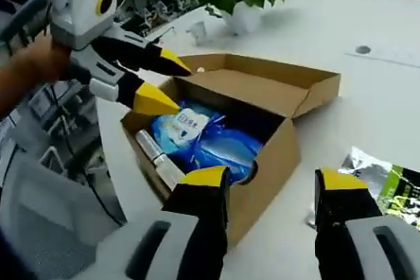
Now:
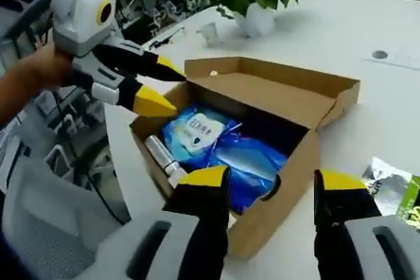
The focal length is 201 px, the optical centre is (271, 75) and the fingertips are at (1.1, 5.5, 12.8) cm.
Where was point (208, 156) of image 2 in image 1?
[193, 147]
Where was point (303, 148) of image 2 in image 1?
[279, 136]
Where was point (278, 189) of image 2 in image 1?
[255, 175]
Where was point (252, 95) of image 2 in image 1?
[236, 89]
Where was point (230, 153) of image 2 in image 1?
[214, 144]
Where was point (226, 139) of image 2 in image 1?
[210, 130]
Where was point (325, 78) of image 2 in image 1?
[306, 72]
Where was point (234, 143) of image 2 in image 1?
[217, 134]
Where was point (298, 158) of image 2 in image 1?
[275, 145]
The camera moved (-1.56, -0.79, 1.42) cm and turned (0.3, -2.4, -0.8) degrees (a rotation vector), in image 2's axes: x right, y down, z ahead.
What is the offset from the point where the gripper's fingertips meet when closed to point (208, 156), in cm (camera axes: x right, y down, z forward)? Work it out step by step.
Same point in image 1: (193, 147)
Lens distortion: large, but it mostly cancels out here
With the camera's turn undone = (193, 147) rotated by (-0.3, 2.4, 0.8) degrees = (201, 146)
Parallax in y = 146 − 156 = -10 px
Pixels from centre = 146 − 75 = 71 px
Depth = (focal length × move down − pixels from centre × move ahead) ÷ parallax = (201 × (-0.79) − 71 × 1.42) ÷ (-10) = (-158.79 − 100.82) ÷ (-10) = -259.61 ÷ (-10) = 26.0 cm
Right of the camera ≈ -8.9 cm
Down from the camera ≈ 11.5 cm
Offset = (right, down, depth) − fingertips = (-8.9, 11.5, 26.0) − (1.1, 5.5, 12.8) = (-10.0, 6.0, 13.2) cm
Would closing now pinch that exact spot? no
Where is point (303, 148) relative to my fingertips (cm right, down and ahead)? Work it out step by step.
Same point in image 1: (279, 136)
Lens distortion: too large to triangulate
Depth ≈ 18.8 cm
Right of the camera ≈ 3.2 cm
Down from the camera ≈ 7.3 cm
Offset = (right, down, depth) − fingertips = (3.2, 7.3, 18.8) − (1.1, 5.5, 12.8) = (2.1, 1.8, 6.0) cm
Would closing now pinch that exact spot? no
